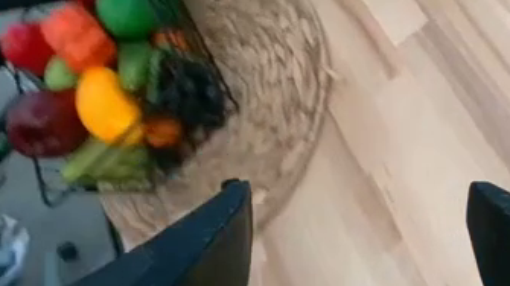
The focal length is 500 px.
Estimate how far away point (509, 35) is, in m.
0.440
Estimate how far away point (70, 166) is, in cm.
52.7
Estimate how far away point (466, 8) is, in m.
0.467
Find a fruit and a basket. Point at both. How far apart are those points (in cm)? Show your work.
Fruit: pixel (44, 128), depth ≈ 50.8 cm
Basket: pixel (188, 102), depth ≈ 49.6 cm
Difference across the image ≈ 15.4 cm
Depth difference = 50.8 - 49.6 = 1.2 cm
Distance = sqrt(difference across the image^2 + depth difference^2) = sqrt(15.4^2 + 1.2^2) = 15.4 cm
